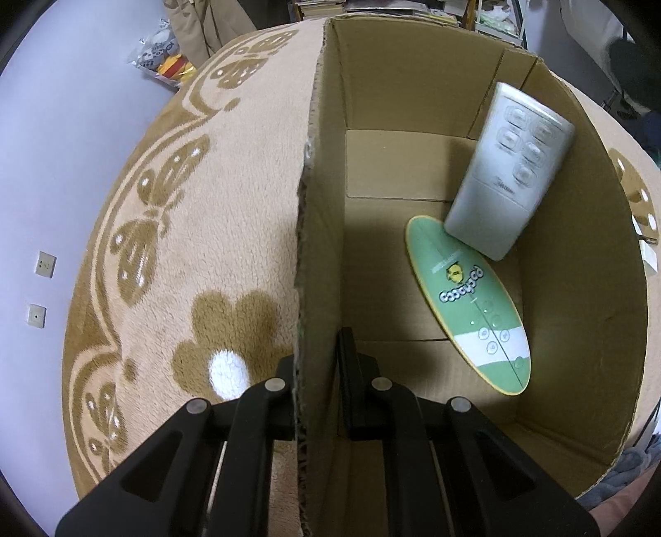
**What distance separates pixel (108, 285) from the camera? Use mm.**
I'd estimate 209 mm.

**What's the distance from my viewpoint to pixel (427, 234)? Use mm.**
The depth is 162 mm.

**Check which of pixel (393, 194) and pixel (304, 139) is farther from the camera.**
That would be pixel (304, 139).

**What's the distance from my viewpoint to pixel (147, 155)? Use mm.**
255 mm from the camera.

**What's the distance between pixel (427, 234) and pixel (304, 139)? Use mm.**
I'd say 131 mm.

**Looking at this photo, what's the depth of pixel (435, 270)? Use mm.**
The camera is 155 mm from pixel (435, 270).

